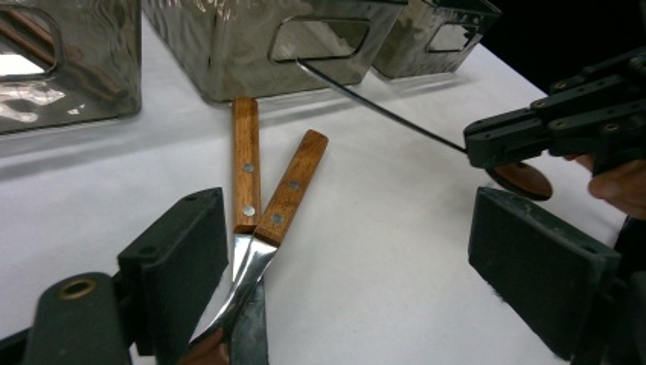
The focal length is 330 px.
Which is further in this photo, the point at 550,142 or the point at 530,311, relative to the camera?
the point at 550,142

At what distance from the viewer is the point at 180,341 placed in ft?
0.23

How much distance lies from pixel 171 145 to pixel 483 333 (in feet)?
0.65

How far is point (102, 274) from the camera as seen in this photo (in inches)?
2.47

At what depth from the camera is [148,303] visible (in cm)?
6.1

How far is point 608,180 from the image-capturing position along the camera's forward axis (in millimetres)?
186

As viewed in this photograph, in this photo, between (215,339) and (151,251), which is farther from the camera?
(215,339)

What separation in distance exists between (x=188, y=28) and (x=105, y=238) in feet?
0.43

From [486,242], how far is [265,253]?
89 millimetres

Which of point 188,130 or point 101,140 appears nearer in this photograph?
point 101,140

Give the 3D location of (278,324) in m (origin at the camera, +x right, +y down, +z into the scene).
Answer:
(-0.018, 0.061, 0.140)

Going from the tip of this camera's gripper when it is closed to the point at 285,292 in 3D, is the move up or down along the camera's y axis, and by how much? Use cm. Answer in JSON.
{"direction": "down", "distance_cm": 4.4}

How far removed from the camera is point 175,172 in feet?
0.55

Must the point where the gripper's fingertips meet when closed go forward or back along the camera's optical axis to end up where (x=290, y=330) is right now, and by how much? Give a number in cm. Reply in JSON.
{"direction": "forward", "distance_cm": 2.8}

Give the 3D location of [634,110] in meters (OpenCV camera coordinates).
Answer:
(0.157, -0.036, 0.164)

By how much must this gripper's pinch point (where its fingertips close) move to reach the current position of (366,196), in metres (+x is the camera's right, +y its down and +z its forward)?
(0.018, 0.003, 0.097)

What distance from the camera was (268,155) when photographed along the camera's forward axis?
0.658 feet

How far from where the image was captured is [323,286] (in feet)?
0.52

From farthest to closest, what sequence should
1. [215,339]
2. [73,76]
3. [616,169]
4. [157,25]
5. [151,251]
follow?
[157,25]
[616,169]
[73,76]
[215,339]
[151,251]

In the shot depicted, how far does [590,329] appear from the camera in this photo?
0.06m

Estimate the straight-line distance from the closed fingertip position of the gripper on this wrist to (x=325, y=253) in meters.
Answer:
0.07

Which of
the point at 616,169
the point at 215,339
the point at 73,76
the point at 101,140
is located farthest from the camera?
the point at 616,169

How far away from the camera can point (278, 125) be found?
22.1 cm

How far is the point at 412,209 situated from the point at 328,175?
0.199 ft

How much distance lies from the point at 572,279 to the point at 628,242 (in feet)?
1.05

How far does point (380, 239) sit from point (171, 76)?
168mm

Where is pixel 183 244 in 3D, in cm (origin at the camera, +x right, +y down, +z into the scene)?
(-2.9, 1.3, 6.9)
